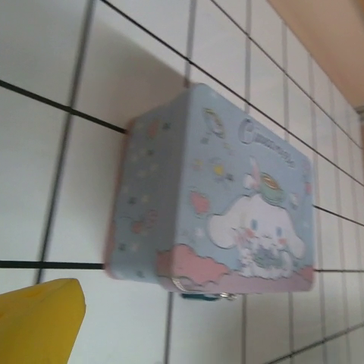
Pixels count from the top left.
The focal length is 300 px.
the box at column 221, row 190 side-to-side offset: left by 0.5cm
tool tip to the box at column 221, row 190 along axis: 10.2cm
